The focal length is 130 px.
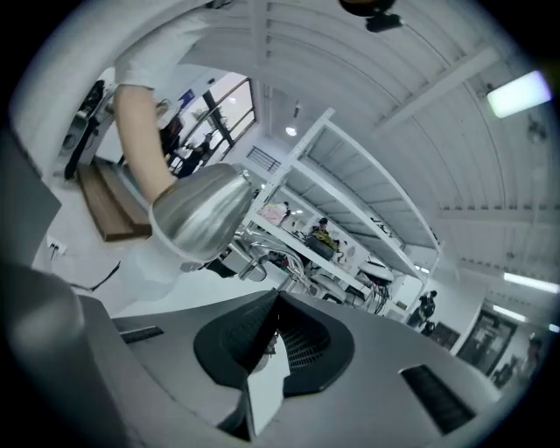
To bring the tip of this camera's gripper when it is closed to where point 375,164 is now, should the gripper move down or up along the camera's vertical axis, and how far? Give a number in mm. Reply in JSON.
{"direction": "up", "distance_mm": 490}

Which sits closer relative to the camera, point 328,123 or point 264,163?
point 328,123

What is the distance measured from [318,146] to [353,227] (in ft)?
2.694

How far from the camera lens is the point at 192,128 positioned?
311.8 centimetres

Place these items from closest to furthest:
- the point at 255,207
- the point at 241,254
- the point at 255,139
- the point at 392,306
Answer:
1. the point at 241,254
2. the point at 255,207
3. the point at 392,306
4. the point at 255,139

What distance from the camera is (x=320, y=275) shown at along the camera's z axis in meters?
1.213

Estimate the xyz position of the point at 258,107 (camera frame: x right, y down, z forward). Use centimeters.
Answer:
(-96.6, -528.3, 475.8)

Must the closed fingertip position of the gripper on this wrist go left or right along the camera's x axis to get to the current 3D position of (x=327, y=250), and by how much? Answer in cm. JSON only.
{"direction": "right", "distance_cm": 43.1}

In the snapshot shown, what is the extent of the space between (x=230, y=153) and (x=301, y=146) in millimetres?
6611

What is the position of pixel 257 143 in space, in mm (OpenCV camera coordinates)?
(-1227, -4468, 6537)

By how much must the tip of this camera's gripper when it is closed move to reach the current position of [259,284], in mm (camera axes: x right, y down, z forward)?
(-95, 248, 509)

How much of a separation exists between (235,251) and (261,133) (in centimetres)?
821.3

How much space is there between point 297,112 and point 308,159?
443.7 centimetres

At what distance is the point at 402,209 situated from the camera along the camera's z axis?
3.193 ft

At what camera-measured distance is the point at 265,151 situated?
21.887 feet

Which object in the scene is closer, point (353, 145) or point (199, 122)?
point (353, 145)

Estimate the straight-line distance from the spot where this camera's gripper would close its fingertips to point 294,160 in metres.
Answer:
0.795

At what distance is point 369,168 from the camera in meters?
0.888

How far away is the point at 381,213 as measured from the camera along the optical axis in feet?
4.295

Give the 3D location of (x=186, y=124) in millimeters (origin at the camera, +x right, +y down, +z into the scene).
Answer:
(-2710, -2898, 2812)

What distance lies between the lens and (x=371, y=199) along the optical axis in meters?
1.249

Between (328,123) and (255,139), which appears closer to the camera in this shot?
(328,123)

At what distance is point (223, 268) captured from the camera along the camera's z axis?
22.0 cm

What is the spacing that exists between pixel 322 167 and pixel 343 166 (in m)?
0.277

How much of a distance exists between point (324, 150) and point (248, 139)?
21.784 ft

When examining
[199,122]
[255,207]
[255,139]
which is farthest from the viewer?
[255,139]

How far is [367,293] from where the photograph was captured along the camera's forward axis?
0.835 meters
